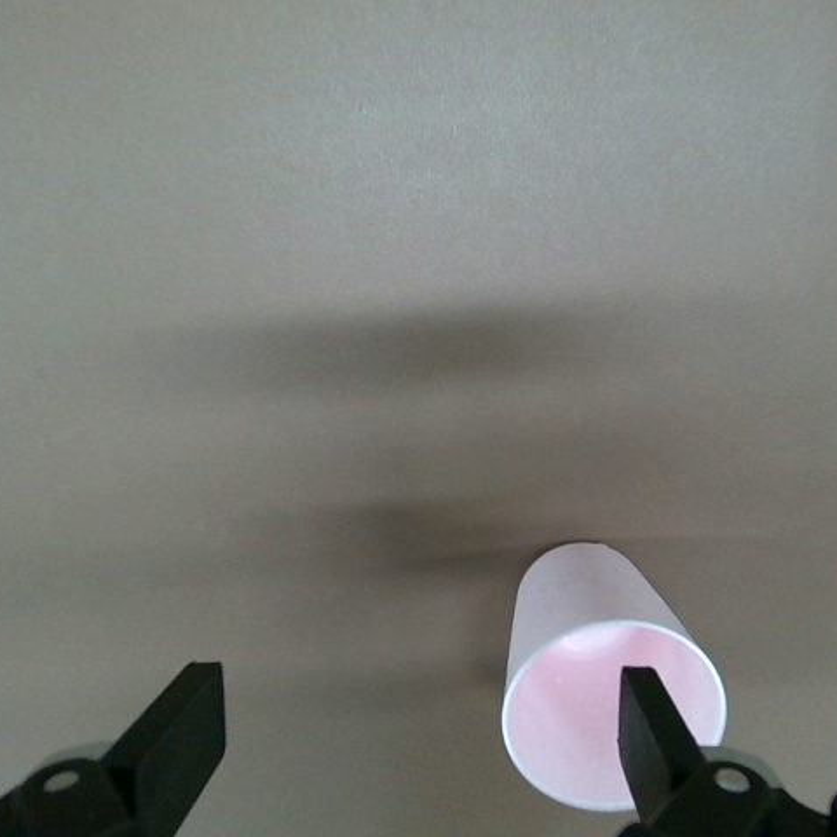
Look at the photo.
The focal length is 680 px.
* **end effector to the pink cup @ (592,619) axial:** 6 cm
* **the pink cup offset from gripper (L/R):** right by 5 cm
